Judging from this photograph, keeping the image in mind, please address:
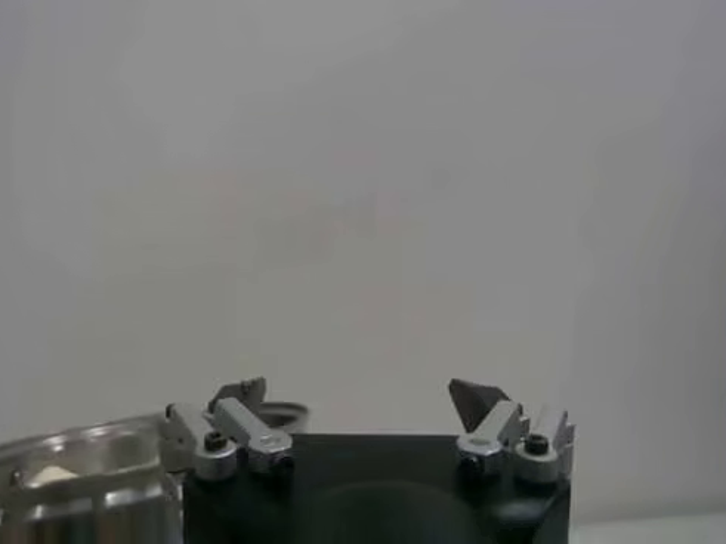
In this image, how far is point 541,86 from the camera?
692mm

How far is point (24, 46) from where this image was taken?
2.364ft

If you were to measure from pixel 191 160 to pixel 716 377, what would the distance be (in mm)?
807

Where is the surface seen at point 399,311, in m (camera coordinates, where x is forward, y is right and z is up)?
(0.686, 0.051, -0.055)

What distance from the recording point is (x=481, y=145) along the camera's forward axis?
692 mm

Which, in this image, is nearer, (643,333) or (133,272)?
(643,333)

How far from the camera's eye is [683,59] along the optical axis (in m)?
0.684

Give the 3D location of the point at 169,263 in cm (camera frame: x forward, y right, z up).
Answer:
(74.0, -30.4, 1.3)

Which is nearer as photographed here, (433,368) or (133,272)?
(433,368)

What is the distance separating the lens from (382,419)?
692mm

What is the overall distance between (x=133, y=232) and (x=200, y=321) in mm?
179

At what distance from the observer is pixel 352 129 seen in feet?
2.295

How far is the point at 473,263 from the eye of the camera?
0.686 meters

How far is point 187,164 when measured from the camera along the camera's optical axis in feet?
2.361

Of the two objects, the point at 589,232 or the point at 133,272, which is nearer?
the point at 589,232

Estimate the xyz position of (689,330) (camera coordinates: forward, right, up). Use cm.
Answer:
(67.7, 44.3, -8.0)

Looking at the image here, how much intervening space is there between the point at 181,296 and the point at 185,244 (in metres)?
0.081

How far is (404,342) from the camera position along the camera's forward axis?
0.684 m

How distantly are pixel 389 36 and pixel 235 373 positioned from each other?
53.6 centimetres

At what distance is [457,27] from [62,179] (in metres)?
0.642

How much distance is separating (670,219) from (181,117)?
71.2 cm
